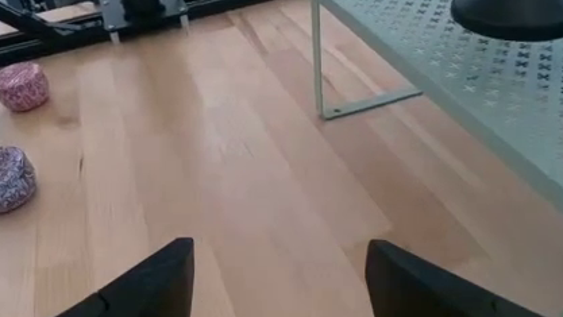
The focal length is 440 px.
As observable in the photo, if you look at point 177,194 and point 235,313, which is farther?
point 177,194

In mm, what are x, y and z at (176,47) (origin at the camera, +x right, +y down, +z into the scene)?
(-149, -156, 616)

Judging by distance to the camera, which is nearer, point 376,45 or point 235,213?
point 376,45

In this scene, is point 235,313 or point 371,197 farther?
point 371,197

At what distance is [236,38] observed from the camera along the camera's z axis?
0.624m

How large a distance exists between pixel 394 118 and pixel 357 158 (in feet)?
0.247

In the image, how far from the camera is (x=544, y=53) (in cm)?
27.8

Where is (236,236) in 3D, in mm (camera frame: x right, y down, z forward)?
(-37, 64, 353)

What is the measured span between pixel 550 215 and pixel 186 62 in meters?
0.440

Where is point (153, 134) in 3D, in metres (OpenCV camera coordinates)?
(-0.139, -0.026, 0.466)

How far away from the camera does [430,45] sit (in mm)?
291

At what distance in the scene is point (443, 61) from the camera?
10.82 inches

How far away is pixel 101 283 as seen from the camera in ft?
1.062

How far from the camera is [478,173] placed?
39.4 centimetres

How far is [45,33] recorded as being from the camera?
2.039ft

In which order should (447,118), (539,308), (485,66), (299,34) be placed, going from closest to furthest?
(485,66)
(539,308)
(447,118)
(299,34)

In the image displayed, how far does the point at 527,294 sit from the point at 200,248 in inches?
9.24

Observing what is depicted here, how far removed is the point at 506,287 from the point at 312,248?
13.6 cm

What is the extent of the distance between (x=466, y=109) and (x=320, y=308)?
15.9 cm

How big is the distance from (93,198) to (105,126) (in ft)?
0.388

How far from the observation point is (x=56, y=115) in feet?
1.664

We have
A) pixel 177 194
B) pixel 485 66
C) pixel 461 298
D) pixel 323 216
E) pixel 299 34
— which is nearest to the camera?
pixel 461 298

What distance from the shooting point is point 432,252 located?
332mm
